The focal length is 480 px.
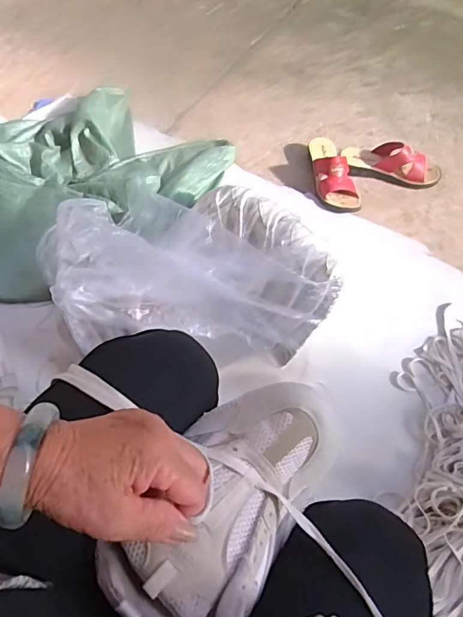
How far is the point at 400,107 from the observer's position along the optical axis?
132.8 centimetres

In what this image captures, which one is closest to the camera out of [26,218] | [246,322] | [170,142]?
[246,322]

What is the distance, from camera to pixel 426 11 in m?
1.611

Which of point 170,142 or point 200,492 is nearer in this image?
point 200,492

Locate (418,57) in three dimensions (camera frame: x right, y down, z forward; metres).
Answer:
(0.574, -0.769, 1.463)

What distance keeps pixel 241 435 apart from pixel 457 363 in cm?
65.5

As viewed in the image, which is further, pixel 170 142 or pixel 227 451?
pixel 170 142

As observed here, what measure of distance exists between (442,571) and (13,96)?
1486mm

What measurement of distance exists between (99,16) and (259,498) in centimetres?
177.1

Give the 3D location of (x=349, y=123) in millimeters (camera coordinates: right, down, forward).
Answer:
(312, -492, 1265)

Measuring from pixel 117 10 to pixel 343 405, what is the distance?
1.547 meters

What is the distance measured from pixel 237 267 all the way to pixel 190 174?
0.349 meters

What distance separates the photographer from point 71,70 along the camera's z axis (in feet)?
4.715

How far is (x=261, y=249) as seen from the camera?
34.18 inches

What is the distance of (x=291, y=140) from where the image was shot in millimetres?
1245

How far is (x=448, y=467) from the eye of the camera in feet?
2.499

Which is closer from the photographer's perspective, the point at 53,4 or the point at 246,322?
the point at 246,322

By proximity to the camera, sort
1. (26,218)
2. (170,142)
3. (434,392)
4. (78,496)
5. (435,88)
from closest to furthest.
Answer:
(78,496), (434,392), (26,218), (170,142), (435,88)

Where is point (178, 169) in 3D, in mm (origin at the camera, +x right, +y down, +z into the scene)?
(-124, -324, 1114)

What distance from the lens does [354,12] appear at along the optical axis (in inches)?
65.76

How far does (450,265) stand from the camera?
1023 millimetres

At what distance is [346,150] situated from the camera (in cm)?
115.4

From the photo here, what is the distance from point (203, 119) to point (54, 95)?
0.453m
